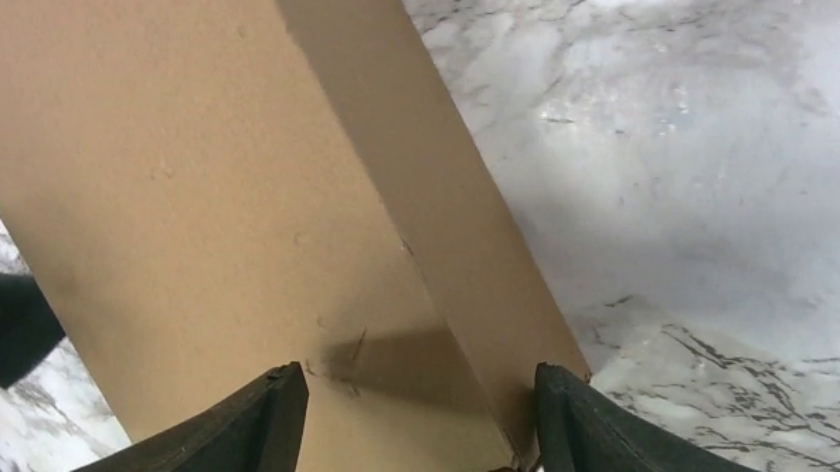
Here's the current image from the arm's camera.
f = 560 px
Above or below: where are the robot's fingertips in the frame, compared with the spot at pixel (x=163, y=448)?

The robot's fingertips appear above the spot at pixel (x=163, y=448) in the frame.

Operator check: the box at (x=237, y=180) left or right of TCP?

Left, as far as I can tell.

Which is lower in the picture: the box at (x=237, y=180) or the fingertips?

In the picture, the fingertips appear lower than the box at (x=237, y=180).

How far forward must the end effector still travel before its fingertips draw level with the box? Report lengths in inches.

Around 1.7 inches forward.

